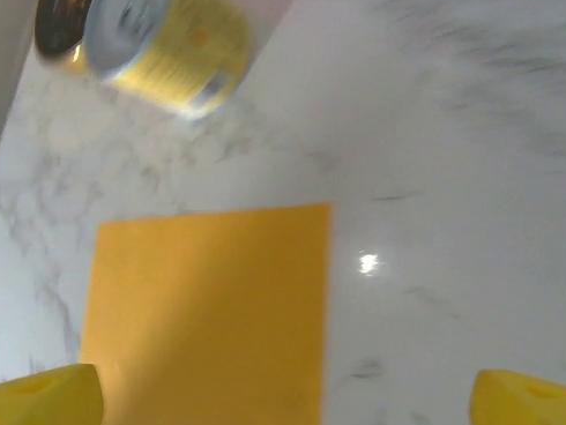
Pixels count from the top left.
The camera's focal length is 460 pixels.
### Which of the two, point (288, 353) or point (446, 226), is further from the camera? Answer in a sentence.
My answer is point (288, 353).

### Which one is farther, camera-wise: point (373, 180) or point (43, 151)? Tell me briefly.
Point (43, 151), I'd say.

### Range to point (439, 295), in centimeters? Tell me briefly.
Maybe 17.2 cm.

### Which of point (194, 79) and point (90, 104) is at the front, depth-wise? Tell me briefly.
Point (194, 79).

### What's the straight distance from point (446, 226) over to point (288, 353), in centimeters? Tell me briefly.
About 9.2 cm, straight-line.

